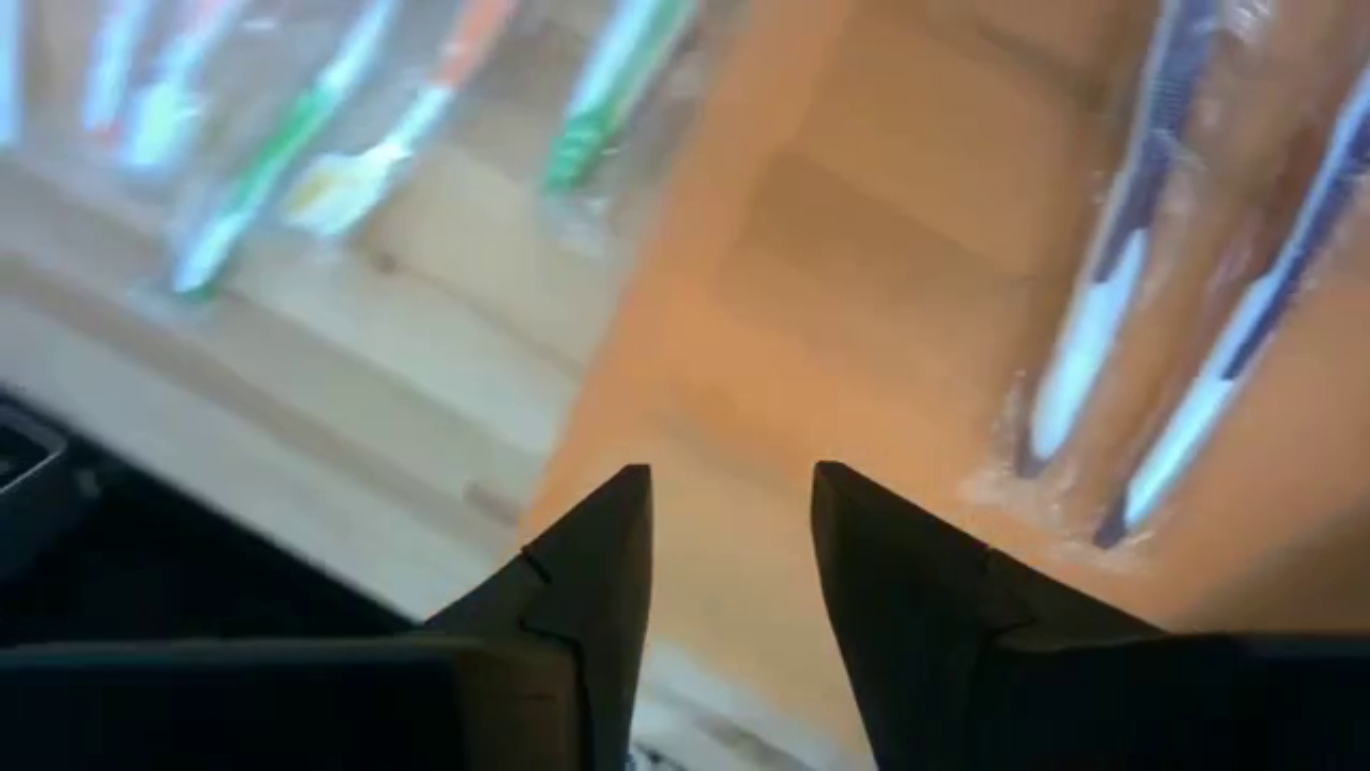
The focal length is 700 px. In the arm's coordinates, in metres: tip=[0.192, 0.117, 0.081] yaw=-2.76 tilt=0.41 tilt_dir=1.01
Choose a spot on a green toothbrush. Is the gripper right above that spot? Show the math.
Green toothbrush: pixel (658, 35)
Going straight down, the gripper lands at: (834, 283)
Error right in the image ≈ -0.046 m
Error up in the image ≈ 0.054 m
Image right, in the arm's axes = (cos(yaw), sin(yaw)) = (cos(-2.76), sin(-2.76)) = (-0.928, -0.372)
Image up, in the arm's axes = (-sin(yaw), cos(yaw)) = (0.372, -0.928)
Move = error right · image right + error up · image up = -0.046 · (-0.928, -0.372) + 0.054 · (0.372, -0.928) = (0.063, -0.033) m
Target = tip + move = (0.192, 0.117) + (0.063, -0.033) = (0.255, 0.084) m
Length of the move = √(0.063² + (-0.033)²) = 0.071 m
Lined up (within 0.02 m)? 0.071 ≥ 0.02, so no
